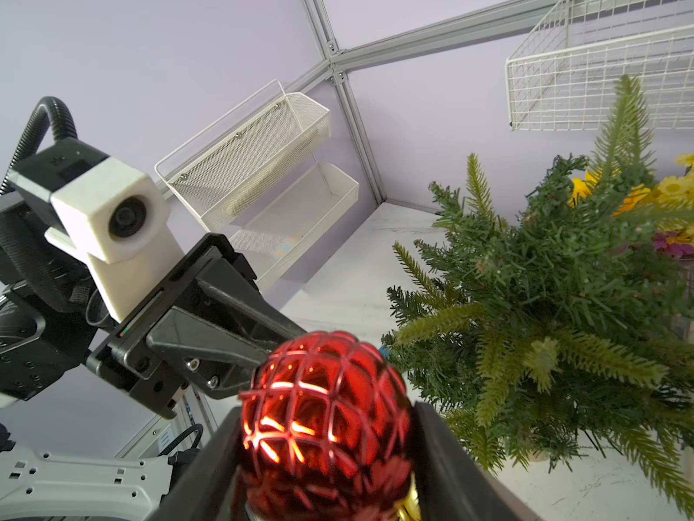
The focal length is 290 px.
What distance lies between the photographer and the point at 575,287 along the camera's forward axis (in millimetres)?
198

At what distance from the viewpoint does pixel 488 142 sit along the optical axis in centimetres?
60.7

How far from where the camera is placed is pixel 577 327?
20.5cm

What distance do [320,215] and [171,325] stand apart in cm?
61.9

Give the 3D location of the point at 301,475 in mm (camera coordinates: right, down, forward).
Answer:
(-11, 47, 68)

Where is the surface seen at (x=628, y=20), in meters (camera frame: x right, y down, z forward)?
(0.335, -0.267, 0.366)

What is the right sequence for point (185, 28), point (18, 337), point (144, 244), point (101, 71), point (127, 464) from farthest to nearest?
1. point (185, 28)
2. point (101, 71)
3. point (127, 464)
4. point (18, 337)
5. point (144, 244)

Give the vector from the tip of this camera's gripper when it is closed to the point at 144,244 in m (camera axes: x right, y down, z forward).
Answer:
(-0.092, -0.056, 0.038)

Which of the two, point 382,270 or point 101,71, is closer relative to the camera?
point 101,71

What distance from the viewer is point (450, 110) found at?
61.5 centimetres

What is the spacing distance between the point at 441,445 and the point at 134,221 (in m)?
0.144

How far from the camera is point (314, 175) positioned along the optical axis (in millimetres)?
756

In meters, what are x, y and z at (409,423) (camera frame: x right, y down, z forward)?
(0.017, 0.041, 0.080)

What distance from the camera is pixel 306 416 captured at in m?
0.071

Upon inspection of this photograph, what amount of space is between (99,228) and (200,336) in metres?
0.066

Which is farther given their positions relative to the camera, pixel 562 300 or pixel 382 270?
pixel 382 270

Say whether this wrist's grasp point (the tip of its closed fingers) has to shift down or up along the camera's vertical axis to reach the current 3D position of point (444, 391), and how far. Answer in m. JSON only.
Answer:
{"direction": "down", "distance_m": 0.064}

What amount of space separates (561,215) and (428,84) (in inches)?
20.23

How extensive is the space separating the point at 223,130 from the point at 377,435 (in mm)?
667

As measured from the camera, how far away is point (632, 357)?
15.7cm

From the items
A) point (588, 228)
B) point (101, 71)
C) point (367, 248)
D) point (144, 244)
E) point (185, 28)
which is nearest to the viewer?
point (144, 244)

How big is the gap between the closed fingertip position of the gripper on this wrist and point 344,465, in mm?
29

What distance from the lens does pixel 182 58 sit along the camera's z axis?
0.529m

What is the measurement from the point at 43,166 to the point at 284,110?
2.021 ft

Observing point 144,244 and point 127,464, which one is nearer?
point 144,244

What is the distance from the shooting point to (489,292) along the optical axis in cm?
22.8

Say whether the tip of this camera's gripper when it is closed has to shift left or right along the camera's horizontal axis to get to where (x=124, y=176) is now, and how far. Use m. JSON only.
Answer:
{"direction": "left", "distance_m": 0.090}
